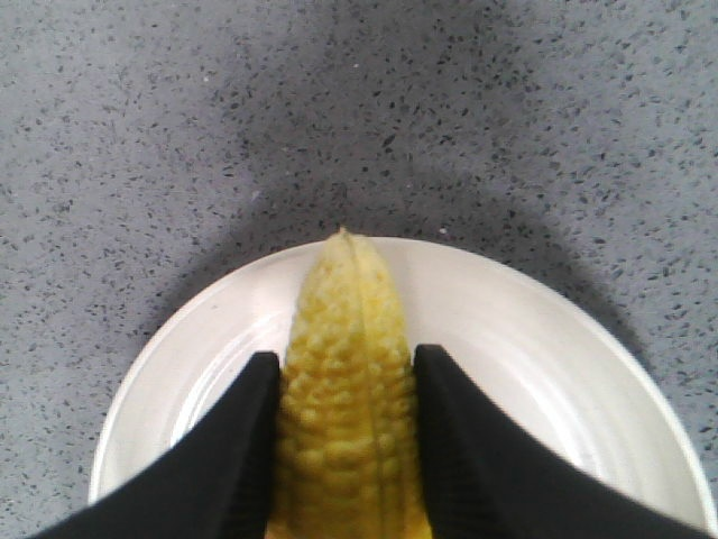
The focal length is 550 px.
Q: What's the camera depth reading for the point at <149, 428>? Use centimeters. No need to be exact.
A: 19 cm
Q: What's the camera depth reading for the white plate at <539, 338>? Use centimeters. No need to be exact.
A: 17 cm
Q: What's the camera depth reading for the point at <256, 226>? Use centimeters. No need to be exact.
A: 20 cm
